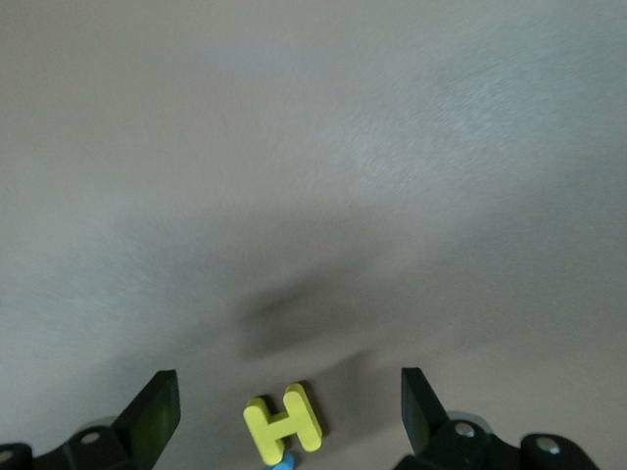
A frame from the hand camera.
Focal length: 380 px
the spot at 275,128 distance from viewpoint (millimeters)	172
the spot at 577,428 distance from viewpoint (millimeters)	182
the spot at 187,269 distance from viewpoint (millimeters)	180
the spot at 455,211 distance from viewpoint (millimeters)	174
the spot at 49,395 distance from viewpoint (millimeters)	187
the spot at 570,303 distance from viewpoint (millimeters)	177
